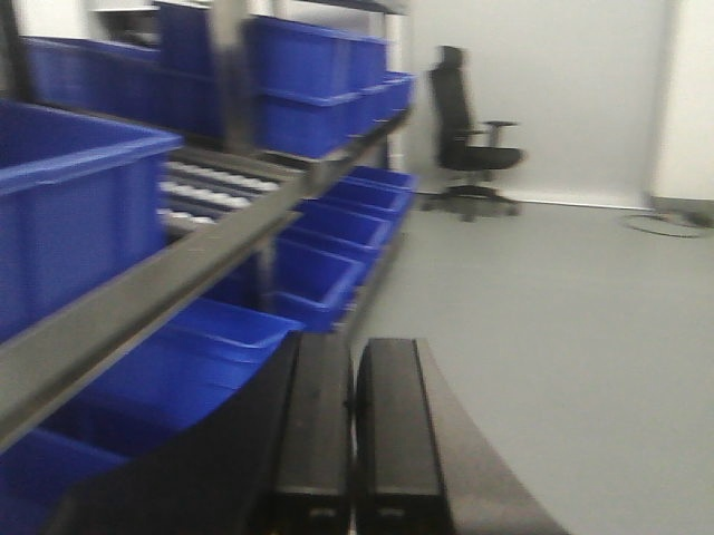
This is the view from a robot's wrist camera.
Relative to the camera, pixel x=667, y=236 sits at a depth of 285.2 cm.
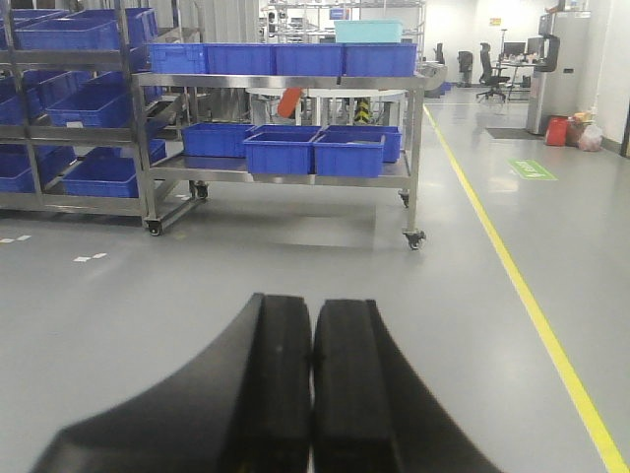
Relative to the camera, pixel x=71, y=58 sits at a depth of 247.3 cm.
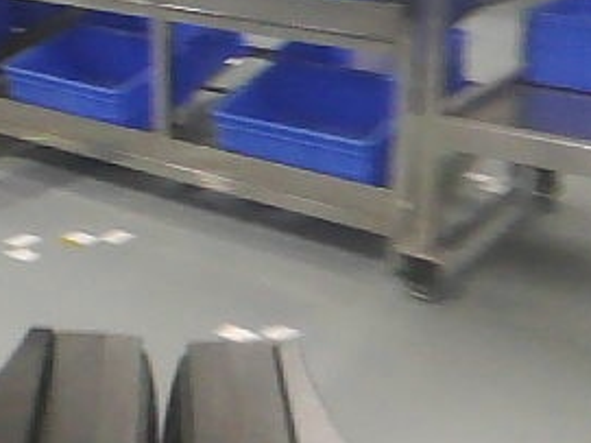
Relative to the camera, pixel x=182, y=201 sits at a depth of 256.9 cm.
